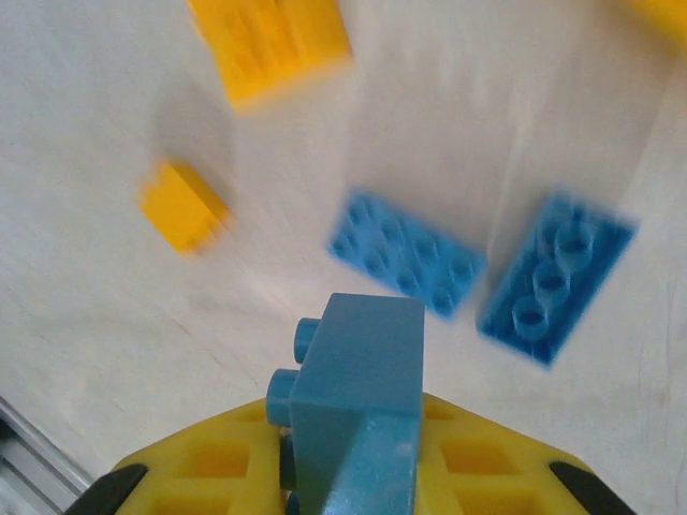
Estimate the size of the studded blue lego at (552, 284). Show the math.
Physical span ≈ 6.2 cm
Endpoints: (516, 348), (596, 207)
Apparent span = √((596 − 516)² + (348 − 207)²) = 162 px
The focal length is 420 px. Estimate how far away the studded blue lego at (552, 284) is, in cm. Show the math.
Distance from the camera = focal length × physical span ÷ apparent span = 420 × 6.2 ÷ 162 = 16.1 cm
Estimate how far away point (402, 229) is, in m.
0.174
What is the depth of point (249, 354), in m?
0.235
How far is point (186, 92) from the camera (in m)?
0.214
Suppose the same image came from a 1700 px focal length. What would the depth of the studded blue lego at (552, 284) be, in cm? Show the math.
Distance from the camera = focal length × physical span ÷ apparent span = 1700 × 6.2 ÷ 162 = 65.1 cm
